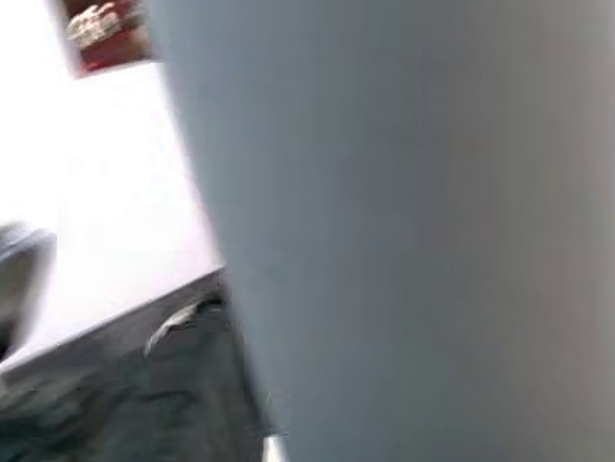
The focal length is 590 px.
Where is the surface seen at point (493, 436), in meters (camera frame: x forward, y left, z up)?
(0.053, -0.017, -0.018)

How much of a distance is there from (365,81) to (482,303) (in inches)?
0.84

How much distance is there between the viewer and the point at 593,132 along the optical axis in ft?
0.162

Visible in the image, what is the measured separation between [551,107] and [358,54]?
0.017 meters

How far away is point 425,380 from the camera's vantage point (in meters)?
0.052

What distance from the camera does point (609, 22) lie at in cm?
4.8

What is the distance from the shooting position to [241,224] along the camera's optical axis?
53 millimetres

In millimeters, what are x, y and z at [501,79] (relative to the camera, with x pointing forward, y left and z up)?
(46, -15, 12)

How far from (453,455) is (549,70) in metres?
0.035

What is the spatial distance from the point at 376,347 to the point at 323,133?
1.9 centimetres

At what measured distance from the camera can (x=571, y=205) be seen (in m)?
0.050

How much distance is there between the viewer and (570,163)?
0.162 feet

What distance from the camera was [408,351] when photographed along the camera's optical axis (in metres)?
0.052

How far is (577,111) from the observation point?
48 millimetres

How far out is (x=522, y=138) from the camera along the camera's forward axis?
0.047m

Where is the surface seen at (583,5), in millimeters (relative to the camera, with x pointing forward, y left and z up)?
(47, -22, 18)
